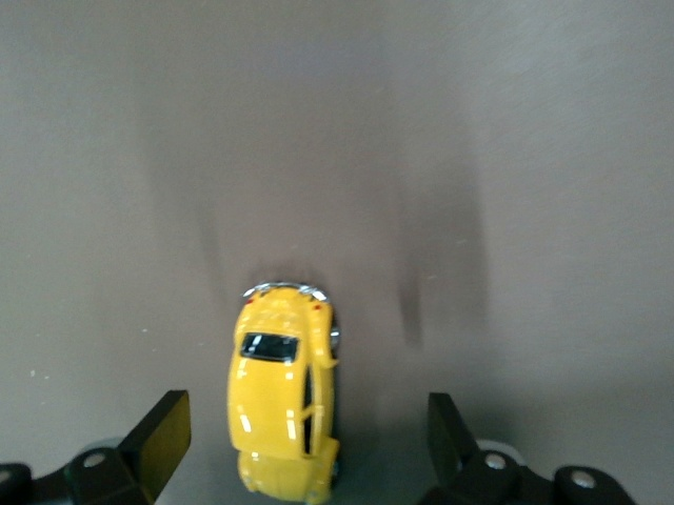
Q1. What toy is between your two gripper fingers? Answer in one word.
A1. Car

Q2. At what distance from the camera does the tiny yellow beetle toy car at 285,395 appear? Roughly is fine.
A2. Roughly 171 millimeters

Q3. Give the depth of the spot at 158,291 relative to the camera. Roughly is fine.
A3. Roughly 216 millimeters

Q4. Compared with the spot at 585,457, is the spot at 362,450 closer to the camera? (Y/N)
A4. N

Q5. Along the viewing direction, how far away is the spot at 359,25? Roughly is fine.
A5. Roughly 169 millimeters

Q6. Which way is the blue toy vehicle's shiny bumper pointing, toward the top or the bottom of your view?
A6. Toward the top, but it's yellow, not blue

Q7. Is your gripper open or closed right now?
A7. Open

